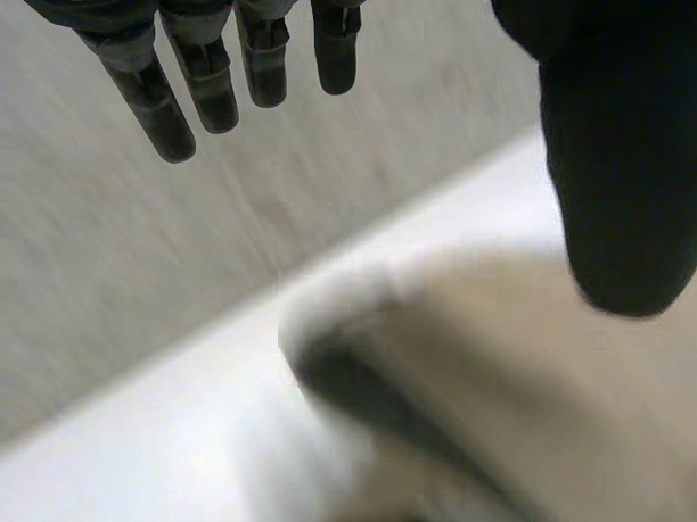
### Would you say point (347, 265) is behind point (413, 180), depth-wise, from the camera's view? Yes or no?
no

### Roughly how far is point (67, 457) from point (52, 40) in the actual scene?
about 45.2 centimeters

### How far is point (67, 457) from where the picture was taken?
about 46.6 centimeters

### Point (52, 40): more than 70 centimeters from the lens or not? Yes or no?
no

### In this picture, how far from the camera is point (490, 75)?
about 76.6 centimeters

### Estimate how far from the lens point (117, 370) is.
about 57.9 centimeters

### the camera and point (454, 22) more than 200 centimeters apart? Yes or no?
no

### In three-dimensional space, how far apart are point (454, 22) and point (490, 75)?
about 11.0 centimeters

